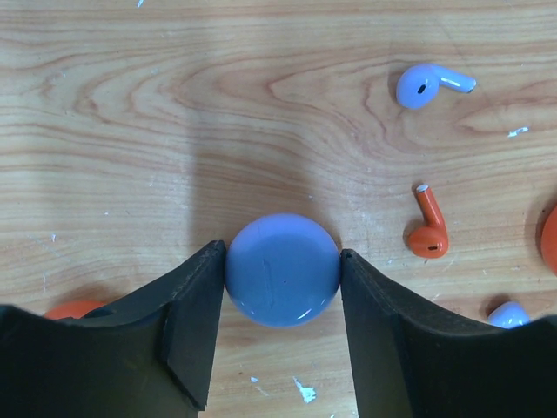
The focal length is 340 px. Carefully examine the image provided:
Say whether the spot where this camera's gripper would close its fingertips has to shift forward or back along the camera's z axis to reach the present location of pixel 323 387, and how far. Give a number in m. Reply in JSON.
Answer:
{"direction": "forward", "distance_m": 0.024}

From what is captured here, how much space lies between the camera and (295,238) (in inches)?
5.22

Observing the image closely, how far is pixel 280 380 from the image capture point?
0.559ft

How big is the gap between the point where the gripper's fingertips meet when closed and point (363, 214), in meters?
0.041

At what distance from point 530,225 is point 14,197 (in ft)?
0.759

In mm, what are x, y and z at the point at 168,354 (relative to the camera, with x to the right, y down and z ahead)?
(-26, 32, 76)

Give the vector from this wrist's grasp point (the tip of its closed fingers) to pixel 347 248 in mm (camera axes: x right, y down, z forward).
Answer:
(30, -2, 7)

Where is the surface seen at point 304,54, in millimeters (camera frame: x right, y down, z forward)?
(8, -63, 136)

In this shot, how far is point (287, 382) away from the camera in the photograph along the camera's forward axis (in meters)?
0.171

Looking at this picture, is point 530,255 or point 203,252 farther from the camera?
point 530,255

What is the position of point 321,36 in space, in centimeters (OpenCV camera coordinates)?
(1.5, -7.0, 13.4)

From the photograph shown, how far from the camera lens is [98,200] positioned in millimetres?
143

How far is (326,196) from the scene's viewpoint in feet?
0.491

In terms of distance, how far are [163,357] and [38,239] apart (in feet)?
0.360

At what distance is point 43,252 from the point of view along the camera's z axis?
0.147 m

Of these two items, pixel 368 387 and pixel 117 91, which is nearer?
pixel 368 387

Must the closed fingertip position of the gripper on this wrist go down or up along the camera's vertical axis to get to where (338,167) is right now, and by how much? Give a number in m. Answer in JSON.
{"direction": "up", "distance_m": 0.038}

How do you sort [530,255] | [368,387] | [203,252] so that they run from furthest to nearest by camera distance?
1. [530,255]
2. [203,252]
3. [368,387]

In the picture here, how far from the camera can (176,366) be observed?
0.081m

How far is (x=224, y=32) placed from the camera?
0.132 m

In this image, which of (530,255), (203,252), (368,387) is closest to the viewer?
(368,387)

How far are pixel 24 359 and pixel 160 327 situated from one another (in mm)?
33

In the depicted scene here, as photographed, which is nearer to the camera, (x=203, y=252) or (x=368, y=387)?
(x=368, y=387)

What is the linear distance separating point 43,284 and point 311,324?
12.4cm

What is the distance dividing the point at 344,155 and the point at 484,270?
91 millimetres

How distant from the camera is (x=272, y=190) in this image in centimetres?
14.8

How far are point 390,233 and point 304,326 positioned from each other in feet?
0.197
